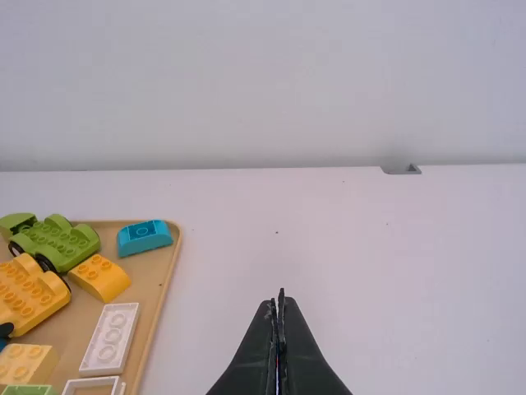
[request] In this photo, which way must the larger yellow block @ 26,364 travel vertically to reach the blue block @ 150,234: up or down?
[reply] up
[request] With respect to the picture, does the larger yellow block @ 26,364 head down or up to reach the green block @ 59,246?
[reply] up
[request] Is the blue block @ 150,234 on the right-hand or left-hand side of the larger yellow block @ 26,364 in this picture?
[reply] right
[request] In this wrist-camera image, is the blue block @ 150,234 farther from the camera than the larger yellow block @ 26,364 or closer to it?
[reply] farther
